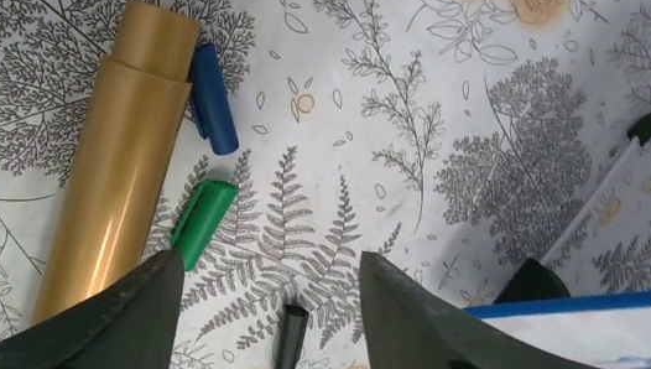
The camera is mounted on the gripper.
I'd like to know which is nearer the camera: the spot at pixel <244, 40> or the spot at pixel <621, 201>.
The spot at pixel <244, 40>.
What's the camera depth reading for the spot at pixel <588, 58>?
266mm.
what depth is the spot at pixel <108, 275> at
182mm.
For this image, determine the depth of the spot at pixel <616, 62>.
274mm.
Tell me how far into the scene the spot at pixel <168, 216> sits, measured from the camera.
215mm.
what is distance of the spot at pixel <352, 358> to the camera
289mm.
Measure the spot at pixel <616, 62> to the spot at pixel <621, 201>, straight line.
86mm.
